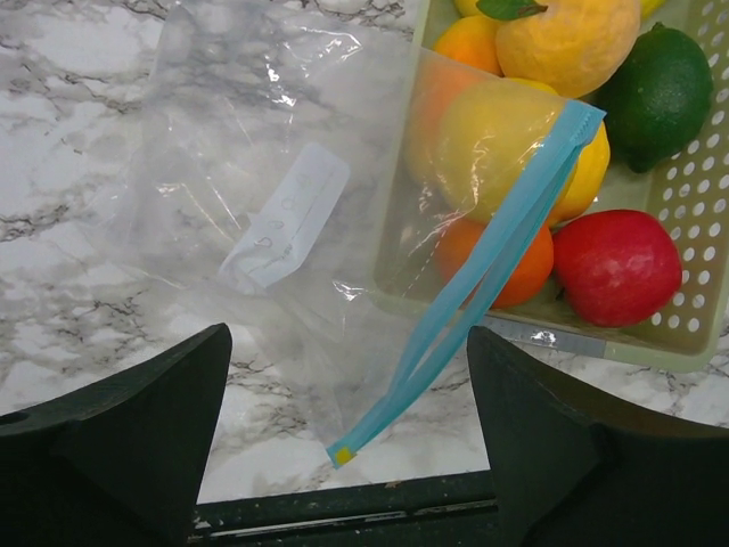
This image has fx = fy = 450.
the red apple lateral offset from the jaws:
Right: 15 cm
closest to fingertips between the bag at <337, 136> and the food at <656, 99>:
The bag
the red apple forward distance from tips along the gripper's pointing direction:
10 cm
